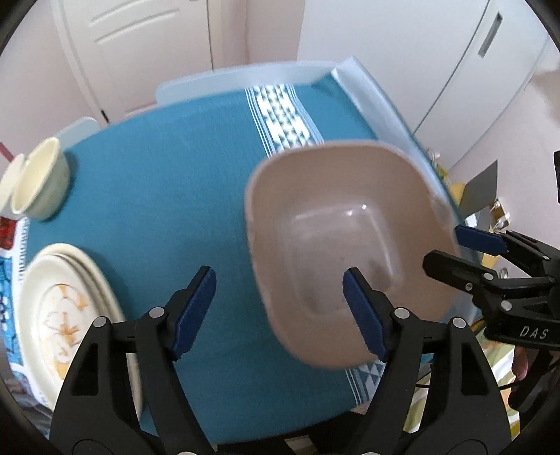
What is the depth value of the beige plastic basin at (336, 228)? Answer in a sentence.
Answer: In this image, the depth of the beige plastic basin at (336, 228) is roughly 7.7 in.
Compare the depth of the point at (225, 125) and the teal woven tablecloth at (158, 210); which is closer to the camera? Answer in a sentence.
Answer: Checking the point at (225, 125) against the teal woven tablecloth at (158, 210), the one with less depth is the teal woven tablecloth at (158, 210).
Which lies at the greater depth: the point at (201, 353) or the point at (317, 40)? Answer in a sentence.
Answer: Comparing the point at (201, 353) with the point at (317, 40), the object at greater depth is the point at (317, 40).
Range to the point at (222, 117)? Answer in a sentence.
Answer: The camera's distance to the point at (222, 117) comes out to 9.8 in.
